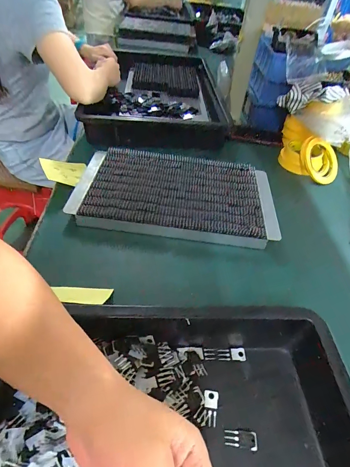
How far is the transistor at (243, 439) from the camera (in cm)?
30.1
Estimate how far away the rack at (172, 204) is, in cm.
56.4
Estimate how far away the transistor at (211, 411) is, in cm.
31.7
